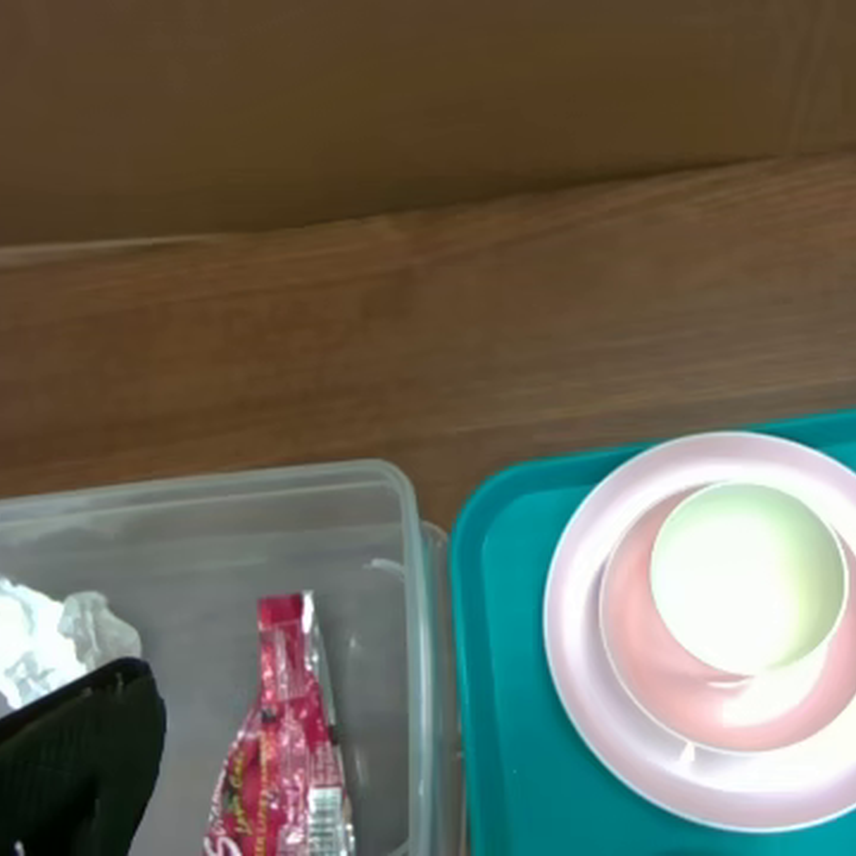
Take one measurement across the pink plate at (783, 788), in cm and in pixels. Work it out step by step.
True size ≈ 18.4 cm
Edges: (657, 805), (822, 454)
Size in the image = √((822 - 657)² + (805 - 454)²) = 388 px
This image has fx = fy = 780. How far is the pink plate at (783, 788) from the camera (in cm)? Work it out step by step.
Depth = focal length · true size / size in the image = 780 · 18.4 / 388 = 37.0 cm
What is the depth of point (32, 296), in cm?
52.9
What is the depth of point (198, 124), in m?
0.457
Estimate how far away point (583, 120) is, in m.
0.458
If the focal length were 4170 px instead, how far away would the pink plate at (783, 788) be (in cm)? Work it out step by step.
Depth = focal length · true size / size in the image = 4170 · 18.4 / 388 = 197.8 cm
